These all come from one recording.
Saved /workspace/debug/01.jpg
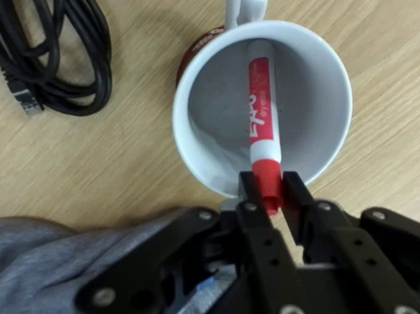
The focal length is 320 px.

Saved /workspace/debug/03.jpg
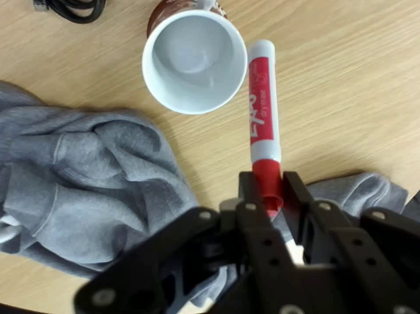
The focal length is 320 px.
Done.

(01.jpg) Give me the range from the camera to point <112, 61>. approximately 8.9 inches
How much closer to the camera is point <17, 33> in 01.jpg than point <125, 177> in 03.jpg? 7.5 inches
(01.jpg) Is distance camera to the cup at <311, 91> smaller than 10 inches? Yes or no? yes
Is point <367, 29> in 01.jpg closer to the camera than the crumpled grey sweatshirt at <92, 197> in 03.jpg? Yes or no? yes
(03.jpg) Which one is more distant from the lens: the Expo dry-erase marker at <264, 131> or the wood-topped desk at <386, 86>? the wood-topped desk
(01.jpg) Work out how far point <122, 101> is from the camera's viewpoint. approximately 9.4 inches
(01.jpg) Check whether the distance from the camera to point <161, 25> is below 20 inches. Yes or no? yes
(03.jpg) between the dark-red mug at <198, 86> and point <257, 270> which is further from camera the dark-red mug at <198, 86>
